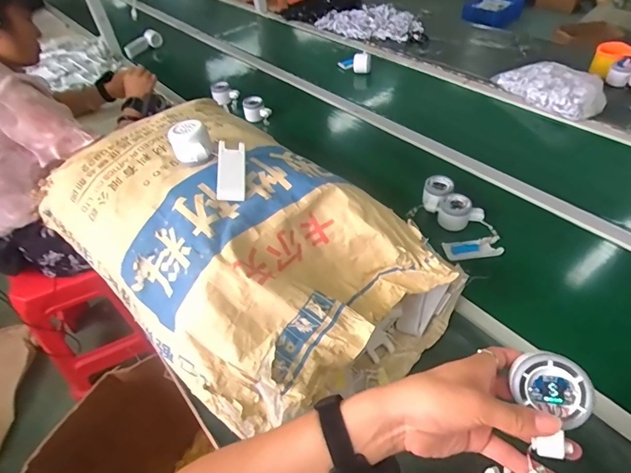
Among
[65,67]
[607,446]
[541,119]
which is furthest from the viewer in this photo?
[65,67]

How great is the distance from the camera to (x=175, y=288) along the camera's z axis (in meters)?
0.534

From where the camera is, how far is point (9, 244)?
1182 millimetres

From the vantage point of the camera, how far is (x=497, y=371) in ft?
1.215

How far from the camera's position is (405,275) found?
591 millimetres

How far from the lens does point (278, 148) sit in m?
0.703

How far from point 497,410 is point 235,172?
44.8 cm

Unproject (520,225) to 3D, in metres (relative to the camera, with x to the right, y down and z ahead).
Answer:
(0.863, -0.047, 1.690)

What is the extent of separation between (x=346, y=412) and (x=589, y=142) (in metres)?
1.125

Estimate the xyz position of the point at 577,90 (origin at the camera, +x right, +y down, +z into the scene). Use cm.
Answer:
(69.4, -38.7, 106.4)

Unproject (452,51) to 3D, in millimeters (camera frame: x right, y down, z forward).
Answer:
(514, -697, 1510)

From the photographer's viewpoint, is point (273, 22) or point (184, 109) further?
point (273, 22)

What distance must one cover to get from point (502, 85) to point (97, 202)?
1.170 m

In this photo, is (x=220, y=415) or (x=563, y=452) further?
(x=220, y=415)

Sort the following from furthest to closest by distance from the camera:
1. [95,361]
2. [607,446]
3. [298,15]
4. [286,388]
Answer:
1. [298,15]
2. [95,361]
3. [607,446]
4. [286,388]

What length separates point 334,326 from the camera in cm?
51.0

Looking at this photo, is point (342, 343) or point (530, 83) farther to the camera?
point (530, 83)

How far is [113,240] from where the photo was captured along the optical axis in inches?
25.53

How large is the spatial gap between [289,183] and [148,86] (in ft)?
3.011

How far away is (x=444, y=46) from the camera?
1513mm

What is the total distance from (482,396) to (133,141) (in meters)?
0.703

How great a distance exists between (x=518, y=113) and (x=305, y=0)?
1374mm

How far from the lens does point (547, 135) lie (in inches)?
44.86
